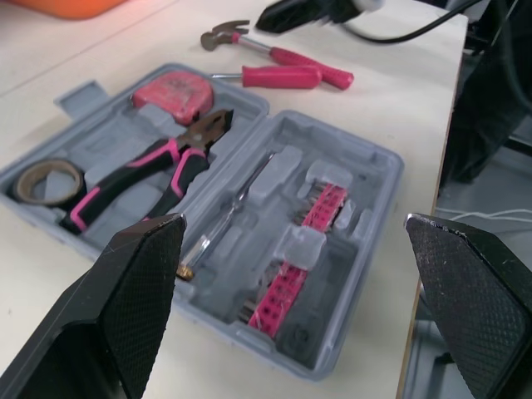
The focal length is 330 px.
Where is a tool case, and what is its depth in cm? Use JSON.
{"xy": [110, 130], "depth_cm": 26.4}
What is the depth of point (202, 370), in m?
0.169
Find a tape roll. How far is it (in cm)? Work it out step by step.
Location: (36, 172)
Endpoints: (17, 177), (85, 187)
Apparent size = √((85 − 17)² + (187 − 177)²) = 69 px
Physical size ≈ 4.4 cm
Distance from the camera = focal length × physical size / apparent size = 330 × 4.4 / 69 = 21.0 cm
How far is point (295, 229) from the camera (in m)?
0.226
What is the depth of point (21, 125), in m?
0.265
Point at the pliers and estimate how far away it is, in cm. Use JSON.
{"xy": [184, 151], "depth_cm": 25.8}
